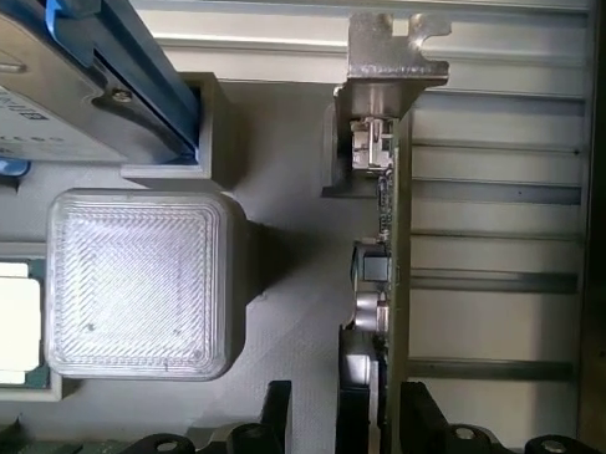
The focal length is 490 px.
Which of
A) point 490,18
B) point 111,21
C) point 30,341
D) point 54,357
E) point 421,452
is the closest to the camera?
point 54,357

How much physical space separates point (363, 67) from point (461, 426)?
0.084 m

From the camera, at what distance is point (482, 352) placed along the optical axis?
0.701 feet

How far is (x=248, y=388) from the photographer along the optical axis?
20.8 centimetres

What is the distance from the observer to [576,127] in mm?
216

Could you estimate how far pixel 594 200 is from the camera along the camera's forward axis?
19.5 centimetres

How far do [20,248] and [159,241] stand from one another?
0.539ft

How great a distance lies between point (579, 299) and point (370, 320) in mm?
126

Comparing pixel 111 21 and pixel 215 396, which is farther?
pixel 215 396

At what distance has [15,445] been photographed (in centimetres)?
20.3

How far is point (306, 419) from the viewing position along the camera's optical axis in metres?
0.208

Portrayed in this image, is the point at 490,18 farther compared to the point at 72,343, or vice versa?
the point at 490,18

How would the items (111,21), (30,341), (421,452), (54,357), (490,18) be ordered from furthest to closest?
(490,18) → (30,341) → (421,452) → (111,21) → (54,357)

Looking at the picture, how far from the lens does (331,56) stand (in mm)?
220

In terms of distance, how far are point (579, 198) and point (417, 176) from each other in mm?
73

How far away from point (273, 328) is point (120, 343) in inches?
5.47

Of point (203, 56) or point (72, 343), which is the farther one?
point (203, 56)

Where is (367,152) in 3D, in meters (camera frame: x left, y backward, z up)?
(-0.020, -0.149, 0.022)

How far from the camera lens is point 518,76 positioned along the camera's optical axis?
0.218 meters

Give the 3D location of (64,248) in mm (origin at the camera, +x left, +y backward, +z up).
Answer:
(36, -73, -3)

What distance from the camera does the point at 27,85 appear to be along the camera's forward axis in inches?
4.55

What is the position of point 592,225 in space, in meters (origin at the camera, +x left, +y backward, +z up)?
(-0.117, -0.194, 0.000)
